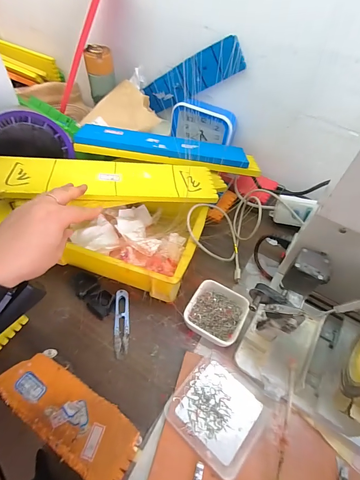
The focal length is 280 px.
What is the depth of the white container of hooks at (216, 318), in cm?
42.4
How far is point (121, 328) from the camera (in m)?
0.412
